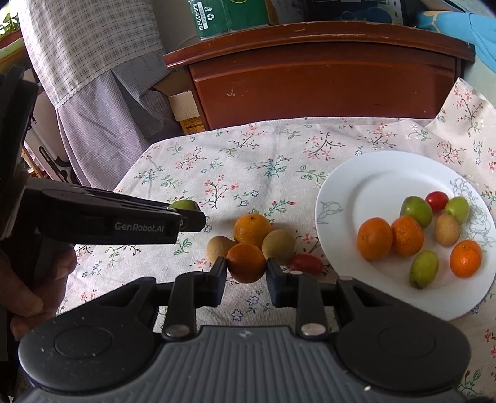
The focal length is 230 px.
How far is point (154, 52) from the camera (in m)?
0.506
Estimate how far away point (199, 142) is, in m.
0.388
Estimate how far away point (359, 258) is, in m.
0.167
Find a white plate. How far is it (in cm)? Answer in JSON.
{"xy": [372, 179], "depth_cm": 22.6}
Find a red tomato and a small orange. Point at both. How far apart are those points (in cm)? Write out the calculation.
Red tomato: at (305, 263), depth ≈ 17.2 cm
Small orange: at (246, 262), depth ≈ 13.4 cm
Difference in the image plane ≈ 4.8 cm
Depth difference = 17.2 − 13.4 = 3.8 cm
Straight-line distance = √(difference in the image plane² + depth difference²) = √(4.8² + 3.8²) = 6.1 cm
